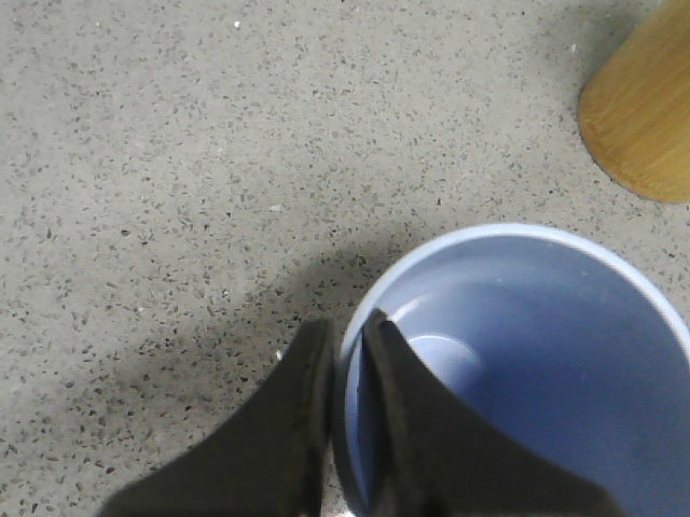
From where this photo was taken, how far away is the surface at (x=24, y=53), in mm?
The surface at (x=24, y=53) sits about 231 mm away.
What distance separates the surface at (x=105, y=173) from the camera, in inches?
I'd estimate 8.7 in.
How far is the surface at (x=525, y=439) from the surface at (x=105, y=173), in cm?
Best guess: 18.7 cm.
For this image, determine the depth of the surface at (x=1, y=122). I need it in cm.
I'd estimate 22.0 cm.
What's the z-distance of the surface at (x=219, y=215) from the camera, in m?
About 0.222 m from the camera.
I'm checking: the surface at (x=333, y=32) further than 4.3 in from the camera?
yes
